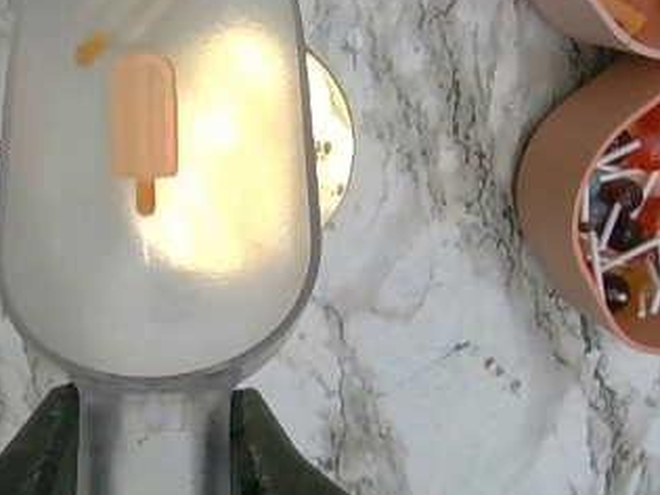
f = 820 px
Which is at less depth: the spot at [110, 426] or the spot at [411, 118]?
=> spot at [110, 426]
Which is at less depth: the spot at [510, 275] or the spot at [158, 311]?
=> spot at [158, 311]
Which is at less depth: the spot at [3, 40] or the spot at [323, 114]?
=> spot at [3, 40]
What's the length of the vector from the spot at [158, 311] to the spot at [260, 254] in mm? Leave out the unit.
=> 20
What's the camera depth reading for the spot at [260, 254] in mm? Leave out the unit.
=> 137
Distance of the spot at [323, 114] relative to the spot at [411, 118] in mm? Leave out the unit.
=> 37
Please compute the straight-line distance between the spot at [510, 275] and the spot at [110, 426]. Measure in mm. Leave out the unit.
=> 242
